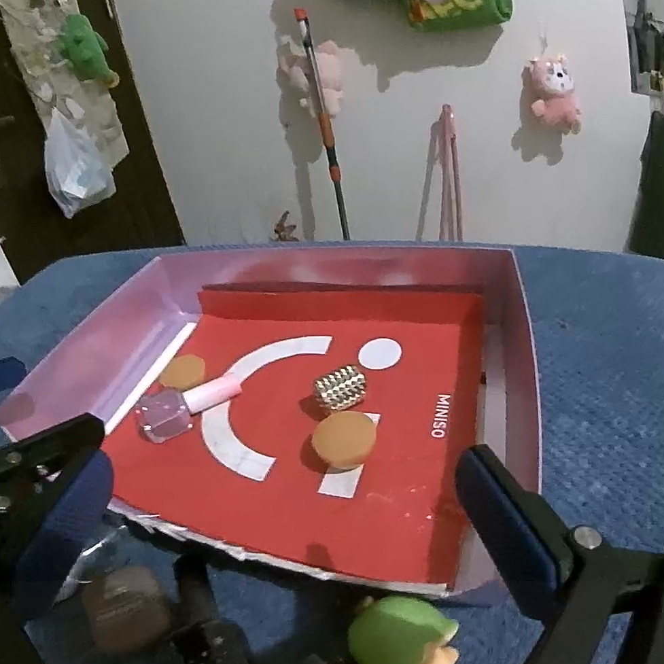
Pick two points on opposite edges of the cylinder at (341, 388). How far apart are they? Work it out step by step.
Real size ≈ 3.5 cm
Edges: (317, 401), (365, 377)
Size in pixels = sqrt((365 - 317)^2 + (401 - 377)^2) = 54 px
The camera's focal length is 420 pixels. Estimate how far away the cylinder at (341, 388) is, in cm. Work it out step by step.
Distance from the camera = focal length * real size / size in pixels = 420 * 3.5 / 54 = 27.2 cm
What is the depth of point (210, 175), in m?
1.501
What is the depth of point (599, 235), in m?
1.179
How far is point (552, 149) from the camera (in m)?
1.076
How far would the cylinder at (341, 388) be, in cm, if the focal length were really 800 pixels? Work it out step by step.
Distance from the camera = focal length * real size / size in pixels = 800 * 3.5 / 54 = 51.9 cm
